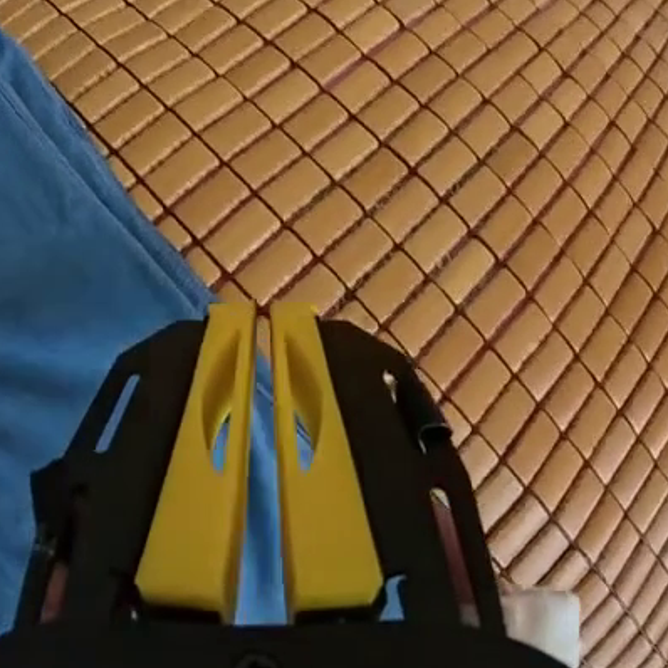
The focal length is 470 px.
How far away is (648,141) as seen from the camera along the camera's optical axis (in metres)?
0.299

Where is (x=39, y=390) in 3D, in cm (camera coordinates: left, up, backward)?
(13.8, -2.8, -19.4)

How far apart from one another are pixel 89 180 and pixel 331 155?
5.14 inches

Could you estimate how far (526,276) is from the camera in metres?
0.262

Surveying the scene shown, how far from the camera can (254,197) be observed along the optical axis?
23.7 centimetres

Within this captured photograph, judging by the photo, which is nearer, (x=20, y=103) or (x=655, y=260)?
(x=20, y=103)

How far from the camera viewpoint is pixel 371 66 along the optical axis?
26.3 cm

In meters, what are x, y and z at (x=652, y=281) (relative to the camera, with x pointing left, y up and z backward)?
(-0.216, 0.032, -0.283)

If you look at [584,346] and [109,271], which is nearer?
[109,271]

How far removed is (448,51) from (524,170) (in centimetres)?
9.2

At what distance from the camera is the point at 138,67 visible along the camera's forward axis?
235 mm

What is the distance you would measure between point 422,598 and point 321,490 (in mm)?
23

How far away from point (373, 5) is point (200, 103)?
5.51 inches

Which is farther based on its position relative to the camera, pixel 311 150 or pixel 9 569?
pixel 311 150

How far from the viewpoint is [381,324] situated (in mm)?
241

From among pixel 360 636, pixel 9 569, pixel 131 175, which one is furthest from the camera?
pixel 131 175

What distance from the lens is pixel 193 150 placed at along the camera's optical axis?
23.4 centimetres

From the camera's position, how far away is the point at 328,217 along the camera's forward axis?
24.4 cm

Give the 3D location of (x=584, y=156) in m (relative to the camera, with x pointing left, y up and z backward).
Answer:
(-0.172, 0.114, -0.284)

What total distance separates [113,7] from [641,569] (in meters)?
0.502

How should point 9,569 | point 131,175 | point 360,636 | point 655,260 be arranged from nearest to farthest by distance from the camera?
point 360,636
point 9,569
point 131,175
point 655,260

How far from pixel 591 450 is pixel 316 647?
262 mm

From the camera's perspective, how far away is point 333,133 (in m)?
0.254
